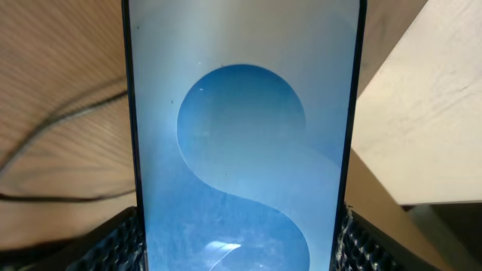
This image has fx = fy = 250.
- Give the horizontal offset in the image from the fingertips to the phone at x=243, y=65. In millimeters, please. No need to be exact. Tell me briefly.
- 1 mm to the right, approximately.
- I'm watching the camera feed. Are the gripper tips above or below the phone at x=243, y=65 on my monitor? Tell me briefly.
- In the image, the gripper tips are below the phone at x=243, y=65.
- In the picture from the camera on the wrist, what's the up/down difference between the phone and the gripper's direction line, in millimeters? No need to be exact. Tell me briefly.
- Shift 59 mm up to line up.
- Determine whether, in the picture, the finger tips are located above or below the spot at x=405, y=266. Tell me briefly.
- In the picture, the finger tips are above the spot at x=405, y=266.
